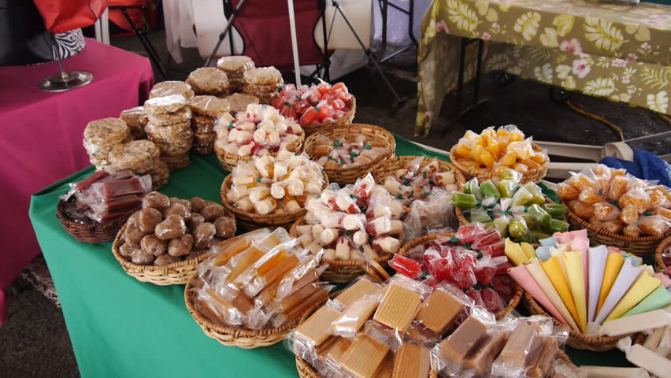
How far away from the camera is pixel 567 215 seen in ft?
4.46

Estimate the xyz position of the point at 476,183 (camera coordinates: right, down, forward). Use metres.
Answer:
(0.44, -0.02, 1.41)

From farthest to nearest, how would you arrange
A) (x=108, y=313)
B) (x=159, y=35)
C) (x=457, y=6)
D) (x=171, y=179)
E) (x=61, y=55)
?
1. (x=159, y=35)
2. (x=457, y=6)
3. (x=61, y=55)
4. (x=171, y=179)
5. (x=108, y=313)

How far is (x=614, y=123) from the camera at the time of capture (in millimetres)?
3949

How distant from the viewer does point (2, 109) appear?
6.61 ft

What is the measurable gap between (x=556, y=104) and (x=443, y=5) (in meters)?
1.88

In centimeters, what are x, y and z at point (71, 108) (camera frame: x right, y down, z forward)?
(-128, -39, 219)

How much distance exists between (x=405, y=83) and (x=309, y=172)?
11.5 ft

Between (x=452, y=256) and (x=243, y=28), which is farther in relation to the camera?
(x=243, y=28)

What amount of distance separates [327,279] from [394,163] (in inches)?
22.8

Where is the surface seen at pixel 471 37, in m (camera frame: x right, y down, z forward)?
(0.91, -1.02, 3.03)

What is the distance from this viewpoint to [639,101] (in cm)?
332

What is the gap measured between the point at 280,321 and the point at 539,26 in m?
2.54

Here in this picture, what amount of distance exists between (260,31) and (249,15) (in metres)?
0.15

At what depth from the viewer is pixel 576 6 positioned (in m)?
2.74

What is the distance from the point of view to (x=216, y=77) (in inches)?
75.9

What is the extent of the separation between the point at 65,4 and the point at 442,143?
2.72 m

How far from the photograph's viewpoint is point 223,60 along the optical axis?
2.10m

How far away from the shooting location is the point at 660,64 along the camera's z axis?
2.46 m

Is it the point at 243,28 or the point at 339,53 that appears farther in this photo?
the point at 339,53

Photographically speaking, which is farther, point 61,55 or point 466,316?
point 61,55

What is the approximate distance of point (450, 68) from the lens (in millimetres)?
3809

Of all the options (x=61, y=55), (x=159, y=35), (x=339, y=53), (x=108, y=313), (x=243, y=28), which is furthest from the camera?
(x=159, y=35)
